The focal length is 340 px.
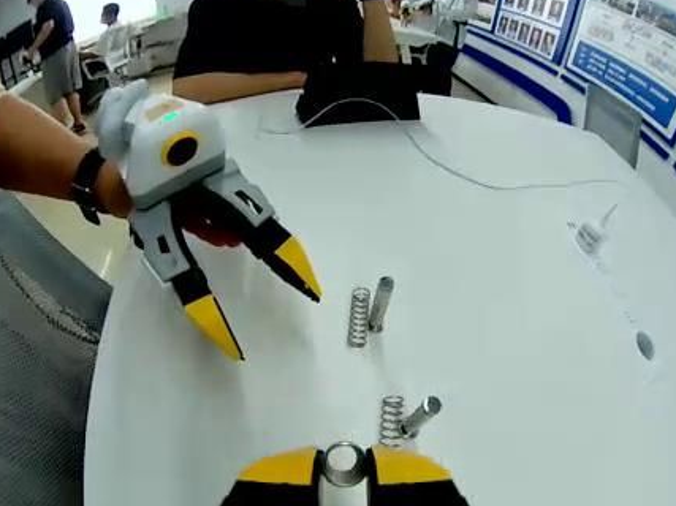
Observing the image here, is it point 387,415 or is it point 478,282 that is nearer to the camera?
point 387,415

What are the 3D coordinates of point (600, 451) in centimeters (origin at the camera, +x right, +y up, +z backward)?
(24.0, -17.1, -19.0)

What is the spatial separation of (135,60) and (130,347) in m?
4.179

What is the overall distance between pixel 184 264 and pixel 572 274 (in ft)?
1.365

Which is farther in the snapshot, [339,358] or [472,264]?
[472,264]

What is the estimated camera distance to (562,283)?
32.8cm

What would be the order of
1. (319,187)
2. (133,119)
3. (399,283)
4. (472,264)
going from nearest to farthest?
1. (133,119)
2. (399,283)
3. (472,264)
4. (319,187)

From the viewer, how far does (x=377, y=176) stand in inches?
17.20

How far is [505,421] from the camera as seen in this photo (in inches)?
8.57

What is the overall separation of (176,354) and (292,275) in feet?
0.395

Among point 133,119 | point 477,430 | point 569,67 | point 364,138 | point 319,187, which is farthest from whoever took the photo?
point 569,67

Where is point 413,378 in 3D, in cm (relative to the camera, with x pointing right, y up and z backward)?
(6.0, -9.8, -24.4)

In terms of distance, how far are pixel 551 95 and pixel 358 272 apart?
2.919m

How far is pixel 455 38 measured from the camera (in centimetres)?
200.8

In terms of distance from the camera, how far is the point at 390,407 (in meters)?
0.226

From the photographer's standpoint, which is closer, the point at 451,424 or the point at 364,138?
the point at 451,424

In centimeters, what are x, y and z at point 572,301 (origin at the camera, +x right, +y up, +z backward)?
(26.8, -4.8, -31.1)

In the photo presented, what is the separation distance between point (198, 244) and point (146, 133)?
0.180 metres

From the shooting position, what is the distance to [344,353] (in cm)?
25.6

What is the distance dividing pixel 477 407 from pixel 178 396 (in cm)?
23.6

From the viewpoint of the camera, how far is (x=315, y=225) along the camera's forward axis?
36.0cm

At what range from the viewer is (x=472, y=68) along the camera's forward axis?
3.199 meters

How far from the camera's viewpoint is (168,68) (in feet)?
10.696
